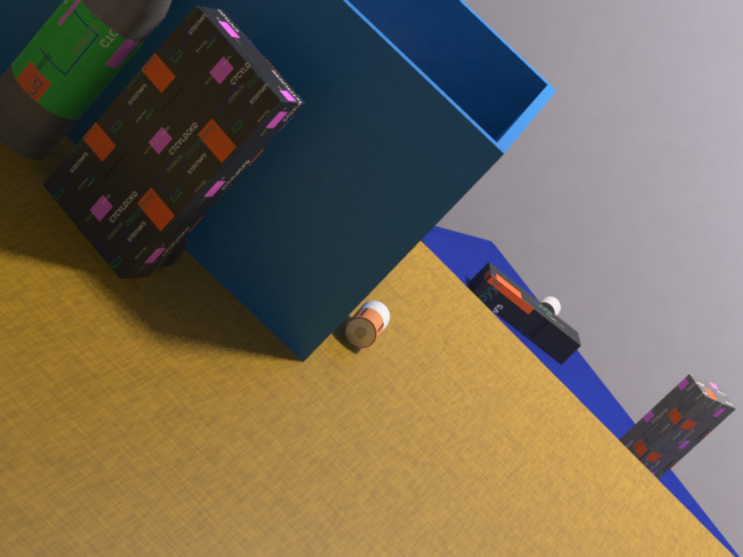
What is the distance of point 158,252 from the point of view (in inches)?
49.43

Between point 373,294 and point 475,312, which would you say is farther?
point 475,312

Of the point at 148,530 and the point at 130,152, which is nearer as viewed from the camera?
the point at 148,530

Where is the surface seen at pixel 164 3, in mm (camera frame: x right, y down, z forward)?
(-141, -187, 1248)

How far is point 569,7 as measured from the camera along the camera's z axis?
4369 mm

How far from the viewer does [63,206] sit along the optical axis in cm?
126.4

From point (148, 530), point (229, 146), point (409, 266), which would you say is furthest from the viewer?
point (409, 266)

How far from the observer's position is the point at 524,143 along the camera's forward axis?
439.2 cm

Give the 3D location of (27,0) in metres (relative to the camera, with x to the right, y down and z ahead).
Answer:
(-0.251, -0.203, 1.338)

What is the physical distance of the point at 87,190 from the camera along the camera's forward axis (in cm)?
125.5

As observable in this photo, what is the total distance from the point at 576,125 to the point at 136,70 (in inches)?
120.77

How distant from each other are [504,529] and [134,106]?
0.434 m

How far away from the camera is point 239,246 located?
1350mm

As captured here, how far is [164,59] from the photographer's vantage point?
1.225 m

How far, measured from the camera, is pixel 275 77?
48.00 inches

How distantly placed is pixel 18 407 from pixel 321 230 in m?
0.352

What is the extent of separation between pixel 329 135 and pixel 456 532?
11.89 inches

